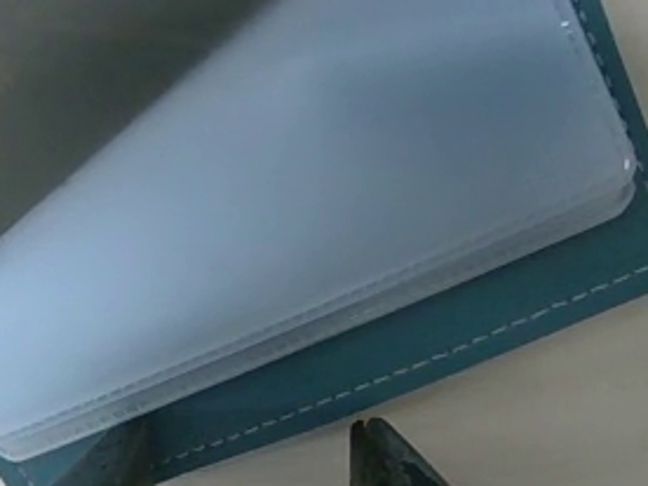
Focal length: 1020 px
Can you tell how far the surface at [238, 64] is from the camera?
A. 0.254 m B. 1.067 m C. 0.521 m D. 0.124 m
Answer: D
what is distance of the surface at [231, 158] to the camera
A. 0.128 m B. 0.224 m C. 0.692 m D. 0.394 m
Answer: A
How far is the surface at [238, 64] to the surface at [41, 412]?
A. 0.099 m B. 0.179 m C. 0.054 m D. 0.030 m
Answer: C
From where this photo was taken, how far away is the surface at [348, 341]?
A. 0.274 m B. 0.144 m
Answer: B
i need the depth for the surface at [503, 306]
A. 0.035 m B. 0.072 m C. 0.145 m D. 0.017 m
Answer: C
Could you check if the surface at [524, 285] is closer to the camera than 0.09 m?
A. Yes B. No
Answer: B
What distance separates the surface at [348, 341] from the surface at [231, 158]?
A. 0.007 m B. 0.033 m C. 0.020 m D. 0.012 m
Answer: B
